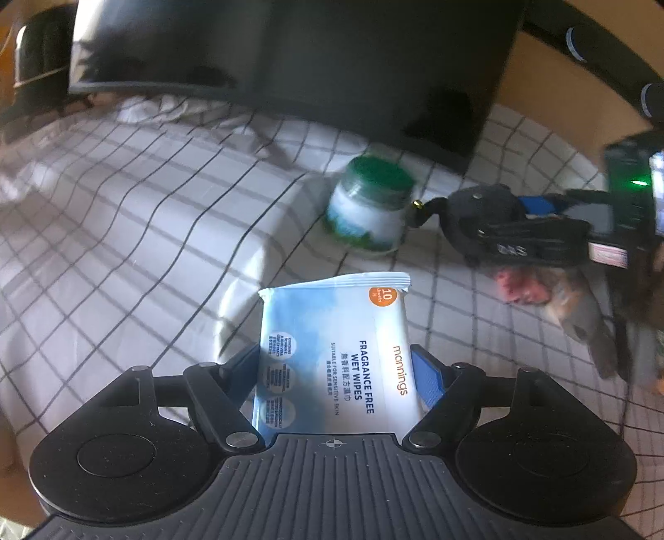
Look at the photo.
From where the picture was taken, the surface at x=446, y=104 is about 273 mm away.
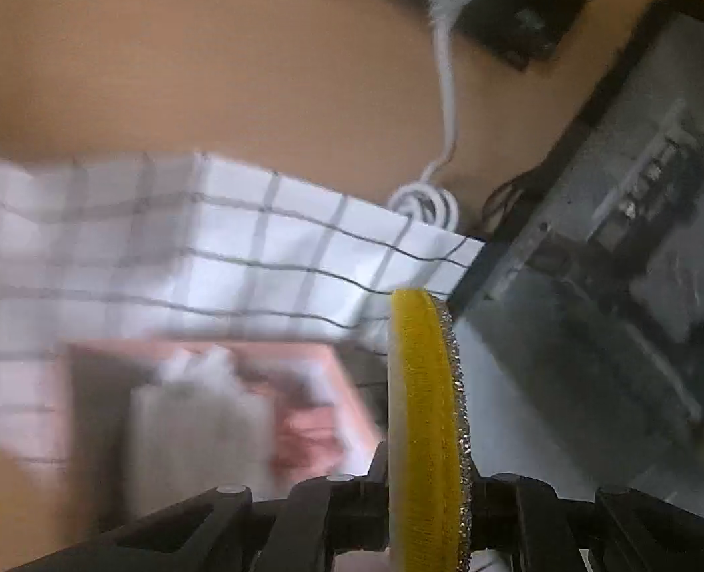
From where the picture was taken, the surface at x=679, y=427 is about 249 mm away.
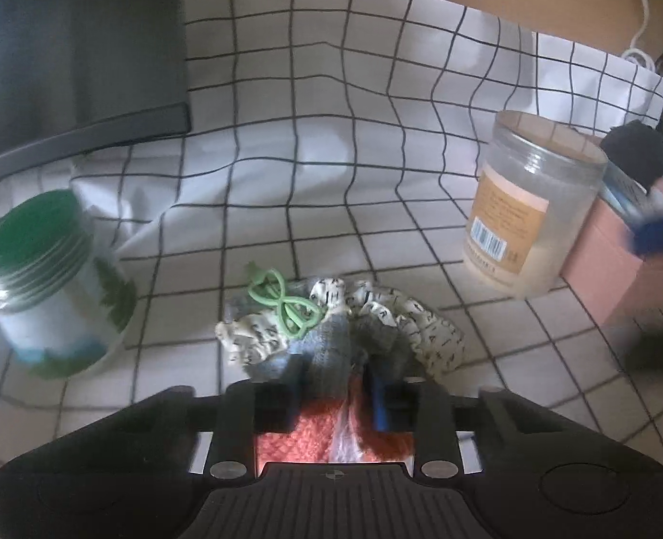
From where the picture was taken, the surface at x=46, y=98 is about 173 mm away.
